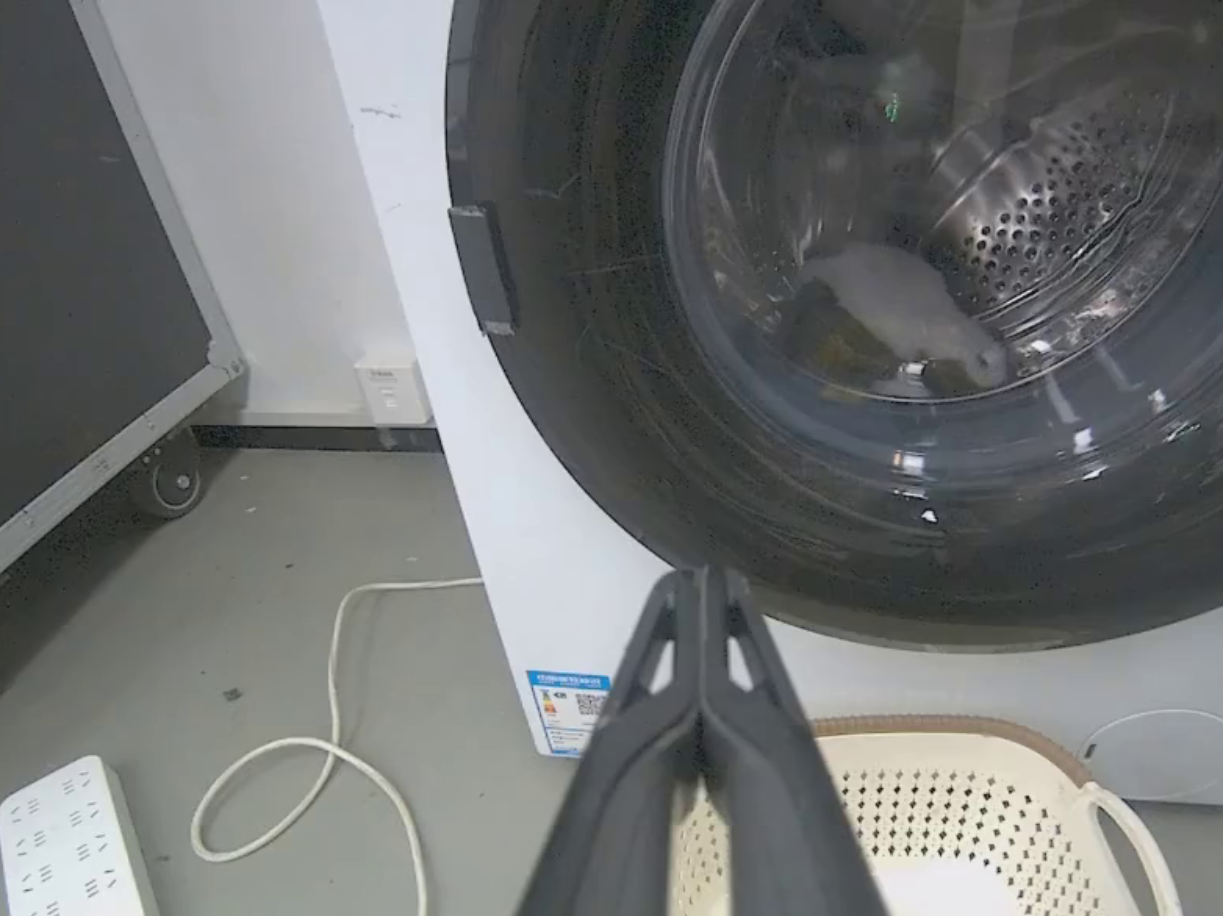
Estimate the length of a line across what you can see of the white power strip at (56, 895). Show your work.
True size ~ 11.2 cm
Opposite edges: (9, 909), (146, 871)
Size in the image = sqrt((146 - 9)**2 + (909 - 871)**2) = 142 px
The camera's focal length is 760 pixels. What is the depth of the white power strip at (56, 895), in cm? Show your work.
Depth = focal length * true size / size in the image = 760 * 11.2 / 142 = 59.9 cm
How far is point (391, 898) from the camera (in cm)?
61.1
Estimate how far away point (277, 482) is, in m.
1.145
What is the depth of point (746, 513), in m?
0.442
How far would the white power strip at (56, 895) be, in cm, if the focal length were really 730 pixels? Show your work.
Depth = focal length * true size / size in the image = 730 * 11.2 / 142 = 57.6 cm
